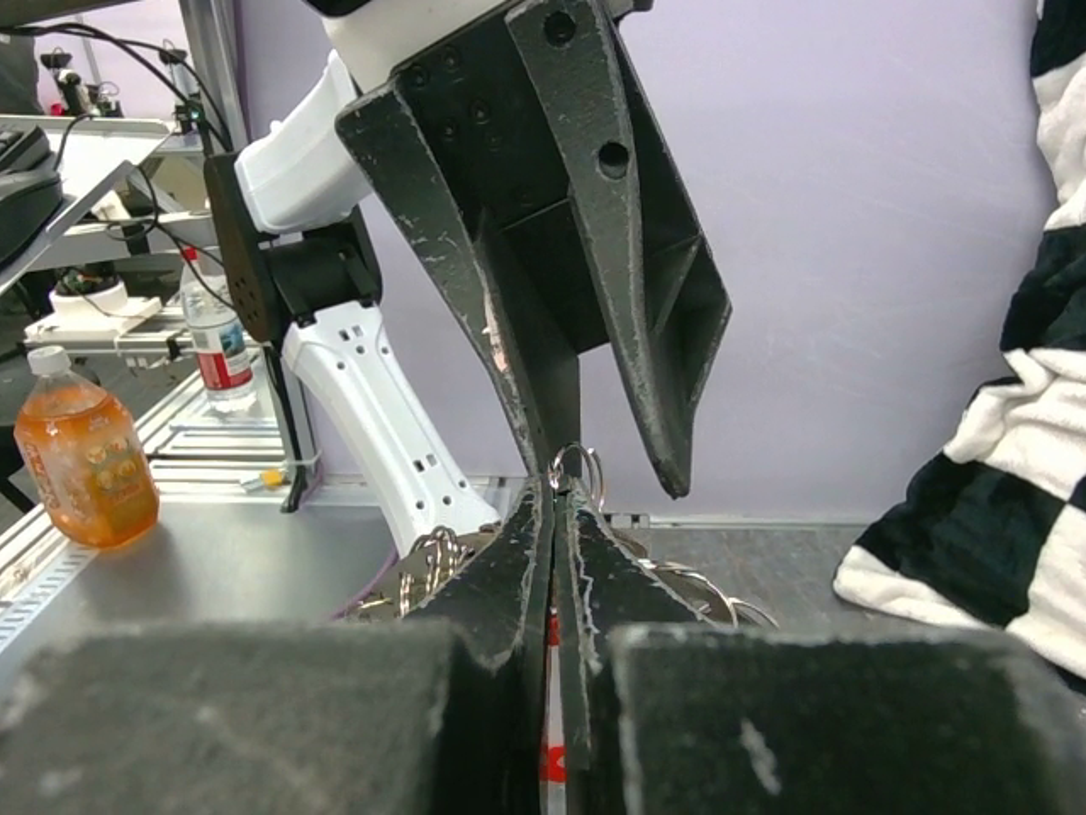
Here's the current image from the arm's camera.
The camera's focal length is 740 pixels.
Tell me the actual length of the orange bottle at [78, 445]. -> 0.202 metres
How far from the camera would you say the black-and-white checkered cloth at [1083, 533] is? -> 0.531 metres
